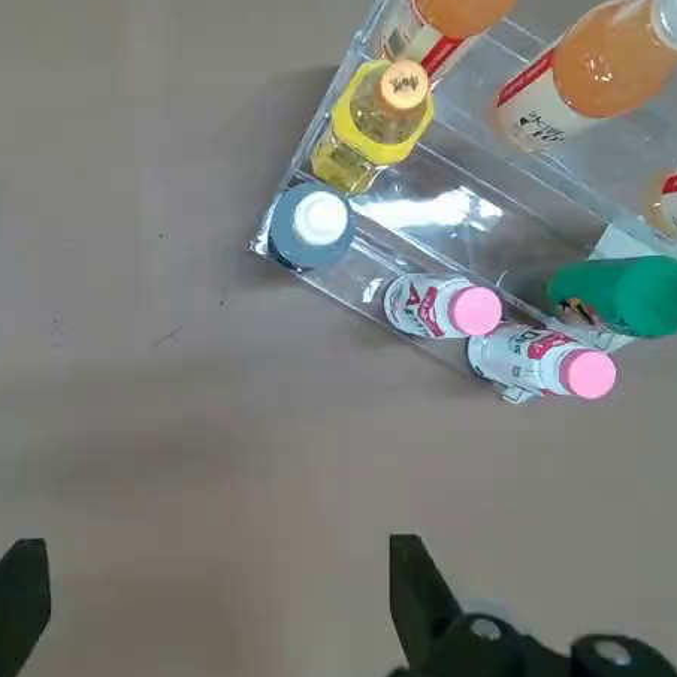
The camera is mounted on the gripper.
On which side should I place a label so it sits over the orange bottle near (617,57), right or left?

right

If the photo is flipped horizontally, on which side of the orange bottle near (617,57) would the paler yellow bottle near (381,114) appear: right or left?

right

